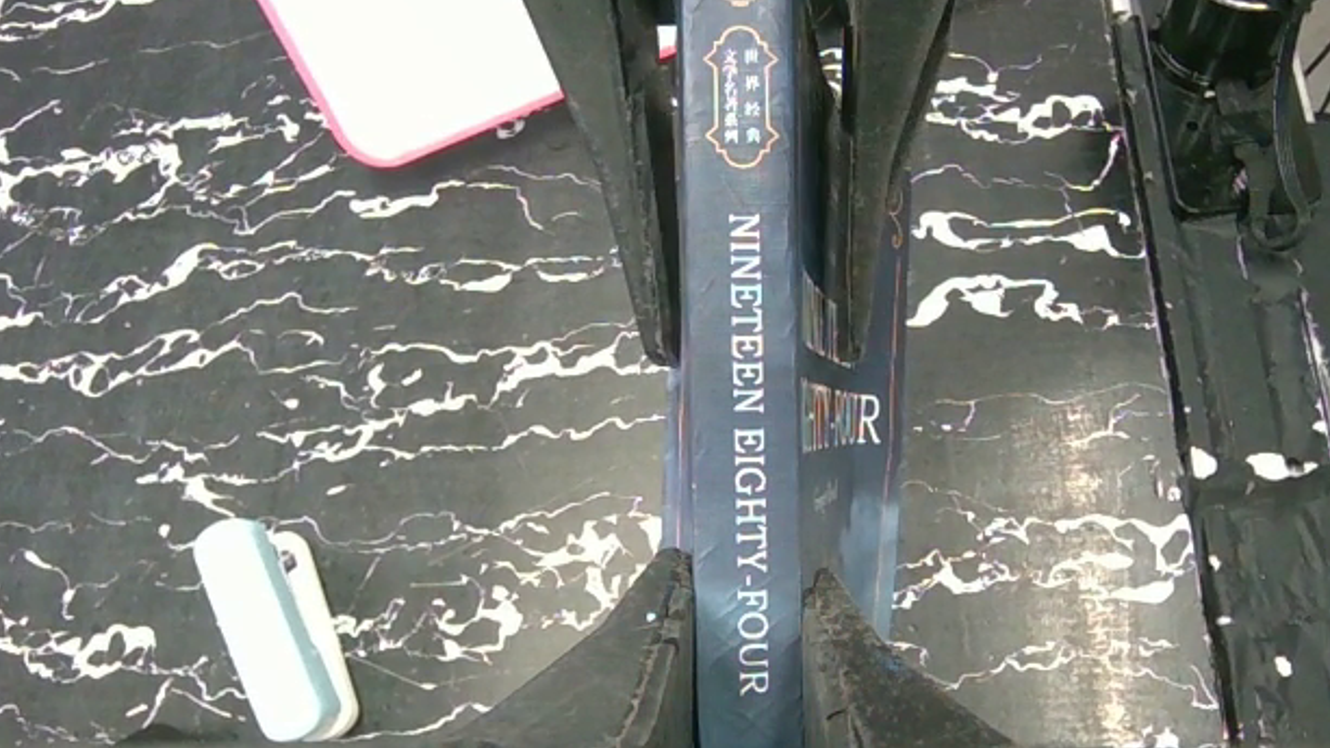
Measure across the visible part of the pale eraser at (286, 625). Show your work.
Real size ~ 4.8 cm
Edge pixels: (227, 646), (328, 612)
Size in the image = sqrt((328 - 227)**2 + (646 - 612)**2) = 107 px
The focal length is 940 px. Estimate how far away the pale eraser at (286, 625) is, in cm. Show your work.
Depth = focal length * real size / size in the image = 940 * 4.8 / 107 = 42.2 cm
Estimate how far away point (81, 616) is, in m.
0.47
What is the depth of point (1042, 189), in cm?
48.0
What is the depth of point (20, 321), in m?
0.54
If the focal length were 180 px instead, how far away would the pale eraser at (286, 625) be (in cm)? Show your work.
Depth = focal length * real size / size in the image = 180 * 4.8 / 107 = 8.1 cm
